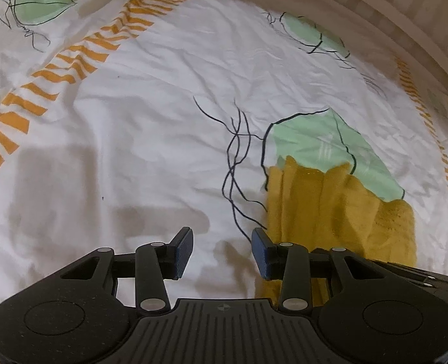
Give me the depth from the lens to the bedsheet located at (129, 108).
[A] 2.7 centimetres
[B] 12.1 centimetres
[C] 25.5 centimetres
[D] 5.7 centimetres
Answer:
C
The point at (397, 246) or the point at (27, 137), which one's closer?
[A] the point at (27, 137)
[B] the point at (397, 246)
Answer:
A
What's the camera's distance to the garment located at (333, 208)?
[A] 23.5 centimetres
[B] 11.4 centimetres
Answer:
A
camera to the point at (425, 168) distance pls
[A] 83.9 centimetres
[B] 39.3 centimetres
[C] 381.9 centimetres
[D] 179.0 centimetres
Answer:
B
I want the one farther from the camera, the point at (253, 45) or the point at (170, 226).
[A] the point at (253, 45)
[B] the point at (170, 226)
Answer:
A
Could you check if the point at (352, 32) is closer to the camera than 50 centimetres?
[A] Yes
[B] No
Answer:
B
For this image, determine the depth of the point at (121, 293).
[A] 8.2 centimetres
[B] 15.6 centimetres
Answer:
B
